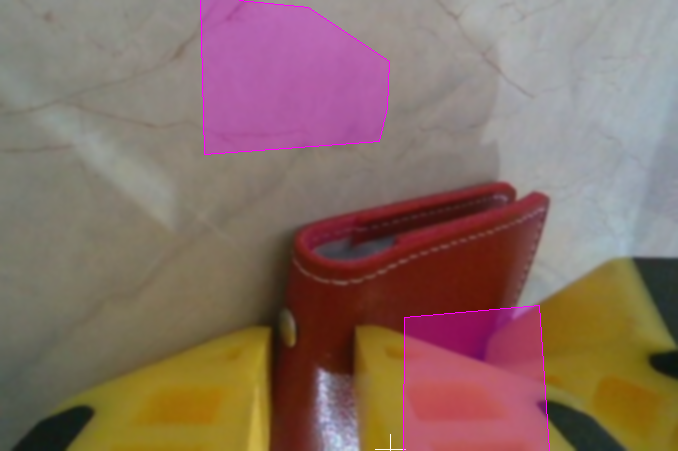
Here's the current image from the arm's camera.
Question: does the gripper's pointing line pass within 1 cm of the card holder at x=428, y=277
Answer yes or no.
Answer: no

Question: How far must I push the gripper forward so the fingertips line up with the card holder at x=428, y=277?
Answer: Something like 0.9 cm.

